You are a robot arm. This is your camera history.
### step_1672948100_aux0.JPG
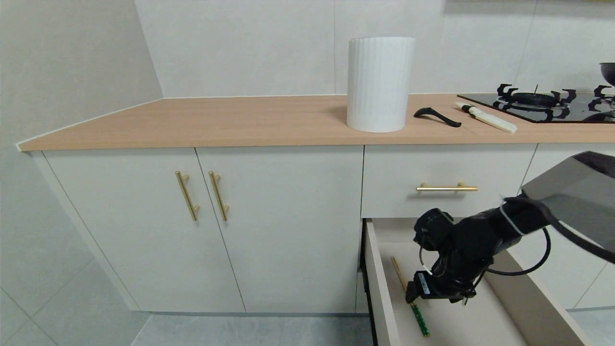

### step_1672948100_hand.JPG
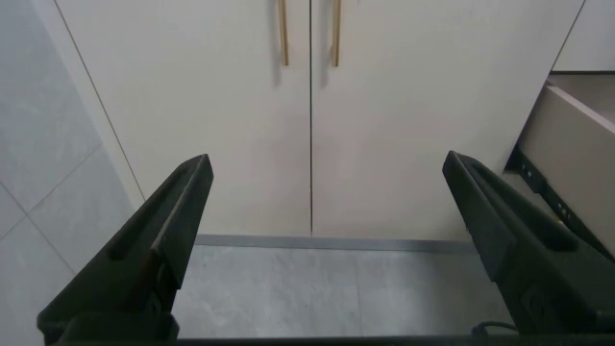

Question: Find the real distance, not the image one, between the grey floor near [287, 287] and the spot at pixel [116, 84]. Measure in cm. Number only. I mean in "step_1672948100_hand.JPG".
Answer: 58.9

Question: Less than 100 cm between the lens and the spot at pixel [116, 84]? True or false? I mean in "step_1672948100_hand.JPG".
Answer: True.

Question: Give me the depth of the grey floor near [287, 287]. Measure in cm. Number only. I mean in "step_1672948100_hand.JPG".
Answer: 80.3

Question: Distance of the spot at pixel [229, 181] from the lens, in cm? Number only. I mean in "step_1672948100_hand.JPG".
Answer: 69.4

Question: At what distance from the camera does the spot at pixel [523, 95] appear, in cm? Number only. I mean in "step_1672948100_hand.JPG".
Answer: 54.4

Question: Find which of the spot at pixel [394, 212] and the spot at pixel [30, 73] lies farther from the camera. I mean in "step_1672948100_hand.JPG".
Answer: spot at pixel [394, 212]

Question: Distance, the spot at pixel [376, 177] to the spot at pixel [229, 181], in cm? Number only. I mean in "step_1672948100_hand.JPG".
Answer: 32.2

